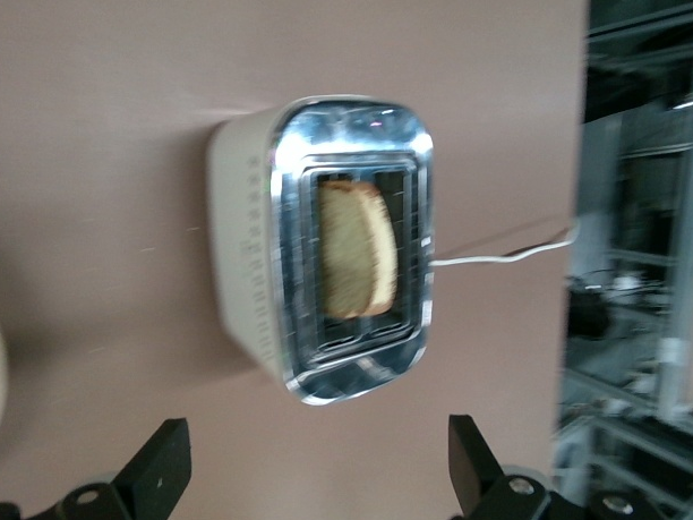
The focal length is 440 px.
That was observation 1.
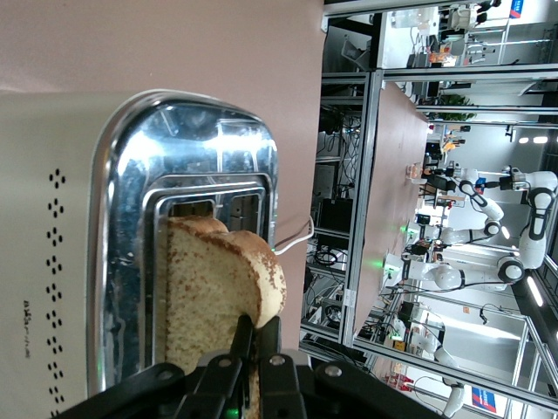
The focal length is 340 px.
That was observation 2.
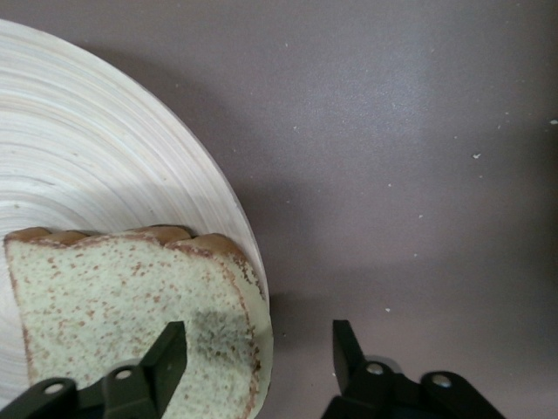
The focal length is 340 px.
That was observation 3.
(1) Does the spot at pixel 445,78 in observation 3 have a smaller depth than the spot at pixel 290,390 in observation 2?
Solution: No.
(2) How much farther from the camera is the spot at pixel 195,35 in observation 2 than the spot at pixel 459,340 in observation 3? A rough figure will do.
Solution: 7 in.
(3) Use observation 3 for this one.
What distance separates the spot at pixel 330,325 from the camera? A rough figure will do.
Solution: 9 in.
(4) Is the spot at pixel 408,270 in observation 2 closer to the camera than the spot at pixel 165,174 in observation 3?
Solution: No.
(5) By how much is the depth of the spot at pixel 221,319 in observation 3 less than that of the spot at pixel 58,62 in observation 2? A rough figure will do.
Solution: 4 in.
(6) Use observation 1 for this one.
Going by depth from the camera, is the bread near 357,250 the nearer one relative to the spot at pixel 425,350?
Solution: Yes.
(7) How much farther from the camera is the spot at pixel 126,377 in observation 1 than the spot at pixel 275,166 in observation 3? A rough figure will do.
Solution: 10 in.
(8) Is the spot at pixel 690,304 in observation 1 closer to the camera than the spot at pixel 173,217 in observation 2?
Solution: No.
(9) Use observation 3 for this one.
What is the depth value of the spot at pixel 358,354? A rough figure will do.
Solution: 5 in.
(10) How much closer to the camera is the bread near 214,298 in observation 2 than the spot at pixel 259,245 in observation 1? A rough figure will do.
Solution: 7 in.
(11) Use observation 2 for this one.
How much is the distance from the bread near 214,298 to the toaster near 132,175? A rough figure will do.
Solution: 3 in.
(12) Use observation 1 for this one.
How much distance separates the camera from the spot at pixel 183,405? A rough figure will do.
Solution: 19 in.
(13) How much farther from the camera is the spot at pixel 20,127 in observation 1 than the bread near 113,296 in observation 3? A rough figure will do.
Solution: 8 in.
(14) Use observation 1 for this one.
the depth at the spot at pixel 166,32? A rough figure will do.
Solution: 16 in.
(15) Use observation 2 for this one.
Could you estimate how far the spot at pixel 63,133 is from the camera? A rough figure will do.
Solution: 6 in.
